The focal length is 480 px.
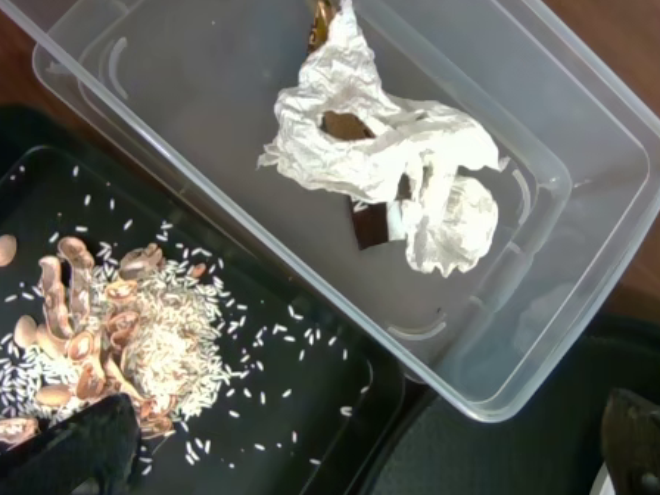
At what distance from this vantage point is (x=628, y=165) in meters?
0.263

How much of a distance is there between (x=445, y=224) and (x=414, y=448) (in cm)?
14.4

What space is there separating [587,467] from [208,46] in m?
0.384

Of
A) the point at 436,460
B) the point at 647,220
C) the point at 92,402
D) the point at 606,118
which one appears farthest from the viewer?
the point at 436,460

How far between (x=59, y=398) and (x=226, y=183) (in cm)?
15.3

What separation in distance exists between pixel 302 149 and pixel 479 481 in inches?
9.45

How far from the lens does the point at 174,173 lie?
0.305m

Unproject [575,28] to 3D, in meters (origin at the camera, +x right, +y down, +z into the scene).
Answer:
(0.197, -0.176, 0.367)

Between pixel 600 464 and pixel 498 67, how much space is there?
28.1 cm

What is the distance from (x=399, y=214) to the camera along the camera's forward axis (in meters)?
0.279

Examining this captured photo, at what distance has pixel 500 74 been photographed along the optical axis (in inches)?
11.91

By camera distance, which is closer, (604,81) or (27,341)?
(604,81)

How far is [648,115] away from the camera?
237 millimetres

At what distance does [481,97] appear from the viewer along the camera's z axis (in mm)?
332

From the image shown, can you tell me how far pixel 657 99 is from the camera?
14.53 inches

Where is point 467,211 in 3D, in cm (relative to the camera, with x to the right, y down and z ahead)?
(9.0, -2.3, 30.4)

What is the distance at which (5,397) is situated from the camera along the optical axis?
0.276 metres

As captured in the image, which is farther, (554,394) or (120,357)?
(554,394)

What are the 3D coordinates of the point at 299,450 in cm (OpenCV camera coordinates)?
(-1.8, 12.4, 29.4)

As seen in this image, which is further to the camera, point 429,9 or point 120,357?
point 429,9

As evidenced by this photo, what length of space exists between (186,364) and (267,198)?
4.39 inches

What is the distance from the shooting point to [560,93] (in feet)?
0.892

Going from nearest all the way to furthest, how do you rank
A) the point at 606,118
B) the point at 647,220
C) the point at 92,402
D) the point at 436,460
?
1. the point at 647,220
2. the point at 606,118
3. the point at 92,402
4. the point at 436,460
